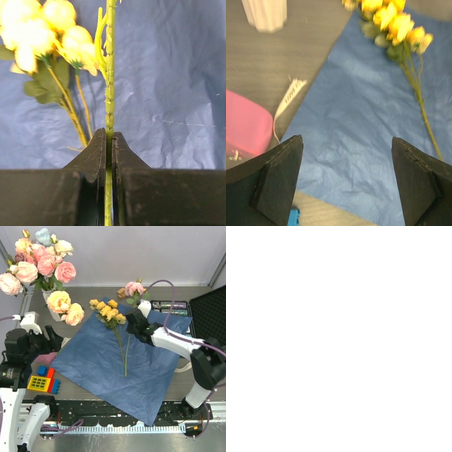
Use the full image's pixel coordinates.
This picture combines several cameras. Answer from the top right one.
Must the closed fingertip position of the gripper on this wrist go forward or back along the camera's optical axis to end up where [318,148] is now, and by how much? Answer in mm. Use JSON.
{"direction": "forward", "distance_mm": 229}

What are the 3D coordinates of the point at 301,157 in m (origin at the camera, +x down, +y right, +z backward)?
(0.032, -0.027, -0.149)

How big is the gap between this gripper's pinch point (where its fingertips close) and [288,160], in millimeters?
47

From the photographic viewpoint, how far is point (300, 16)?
46.2 cm

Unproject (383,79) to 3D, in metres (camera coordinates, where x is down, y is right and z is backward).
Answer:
(-0.077, 0.103, -0.469)

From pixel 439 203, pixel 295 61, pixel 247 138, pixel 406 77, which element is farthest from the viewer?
pixel 406 77

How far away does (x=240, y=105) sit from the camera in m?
0.254

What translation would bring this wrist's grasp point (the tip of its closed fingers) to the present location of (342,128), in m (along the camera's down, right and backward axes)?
(0.013, 0.004, -0.260)

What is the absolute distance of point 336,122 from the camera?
0.409m

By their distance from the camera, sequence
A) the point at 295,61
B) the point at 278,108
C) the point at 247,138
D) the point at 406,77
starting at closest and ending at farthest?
the point at 247,138 → the point at 278,108 → the point at 295,61 → the point at 406,77

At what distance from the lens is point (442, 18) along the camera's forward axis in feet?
1.849

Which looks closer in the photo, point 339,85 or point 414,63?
point 339,85

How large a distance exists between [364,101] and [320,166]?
16.8 centimetres

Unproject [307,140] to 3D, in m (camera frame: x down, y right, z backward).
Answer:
(0.051, -0.058, -0.376)

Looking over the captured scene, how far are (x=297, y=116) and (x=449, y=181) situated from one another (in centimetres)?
34.7

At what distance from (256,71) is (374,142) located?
0.910 ft

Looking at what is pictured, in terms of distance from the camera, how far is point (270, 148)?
0.375m

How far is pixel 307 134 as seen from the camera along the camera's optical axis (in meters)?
0.381

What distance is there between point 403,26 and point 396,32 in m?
0.021

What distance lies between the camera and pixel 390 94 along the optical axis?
465 millimetres

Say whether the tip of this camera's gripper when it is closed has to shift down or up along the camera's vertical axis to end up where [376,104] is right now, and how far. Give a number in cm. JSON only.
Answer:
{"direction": "up", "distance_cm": 3.7}

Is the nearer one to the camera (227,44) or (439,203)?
(439,203)

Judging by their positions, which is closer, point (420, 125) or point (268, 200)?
point (268, 200)

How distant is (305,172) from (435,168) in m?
0.300

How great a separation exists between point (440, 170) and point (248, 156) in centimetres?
32.4

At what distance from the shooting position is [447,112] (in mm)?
483

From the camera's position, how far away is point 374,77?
46.6 cm
